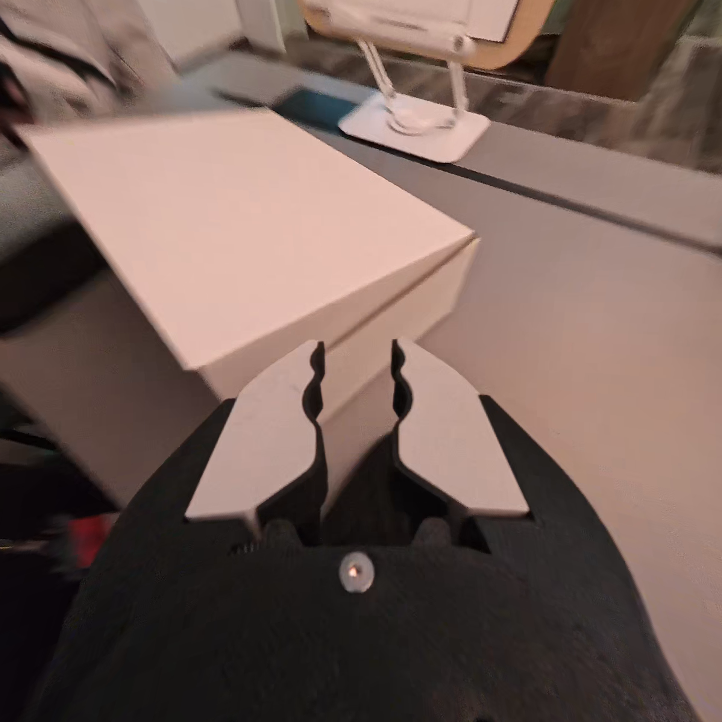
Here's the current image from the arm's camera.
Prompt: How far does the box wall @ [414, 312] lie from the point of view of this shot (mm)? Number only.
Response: 268

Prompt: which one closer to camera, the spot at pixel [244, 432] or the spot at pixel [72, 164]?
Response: spot at pixel [244, 432]

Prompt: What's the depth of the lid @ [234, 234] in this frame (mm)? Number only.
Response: 206

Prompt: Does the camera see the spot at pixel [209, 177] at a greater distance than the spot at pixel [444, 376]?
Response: Yes.

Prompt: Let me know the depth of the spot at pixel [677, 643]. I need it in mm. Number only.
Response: 201

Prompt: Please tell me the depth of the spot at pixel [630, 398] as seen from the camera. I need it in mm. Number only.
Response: 284

